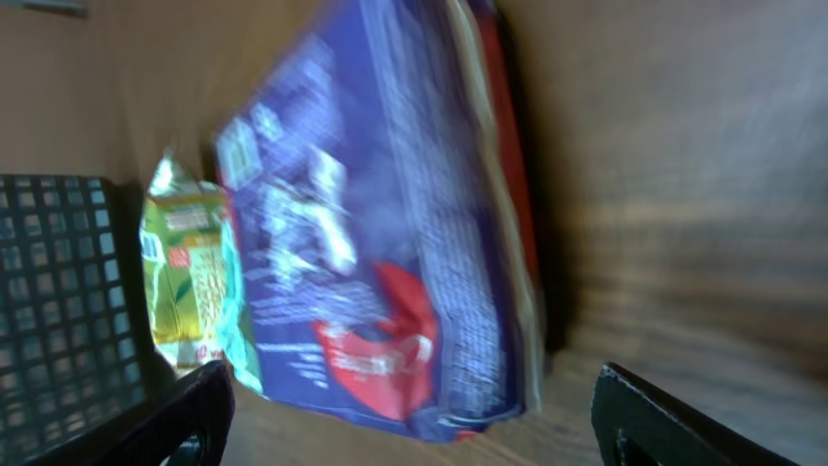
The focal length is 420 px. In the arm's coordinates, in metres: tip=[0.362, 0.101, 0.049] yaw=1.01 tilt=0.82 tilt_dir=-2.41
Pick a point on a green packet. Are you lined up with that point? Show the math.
Green packet: at (183, 219)
Going straight down, the gripper lands at: (468, 352)
Offset right in the image ~ -0.243 m
Offset up in the image ~ -0.001 m
Image right, in the arm's axes = (cos(yaw), sin(yaw)) = (cos(1.01), sin(1.01)) = (0.532, 0.847)
Image up, in the arm's axes = (-sin(yaw), cos(yaw)) = (-0.847, 0.532)
Move = offset right * image right + offset up * image up = -0.243 * (0.532, 0.847) + (-0.001) * (-0.847, 0.532) = (-0.128, -0.206) m
Target = tip + move = (0.362, 0.101) + (-0.128, -0.206) = (0.234, -0.105) m
Length of the move = sqrt((-0.128)**2 + (-0.206)**2) = 0.243 m
Lined up (within 0.02 m)? 0.243 >= 0.02, so no
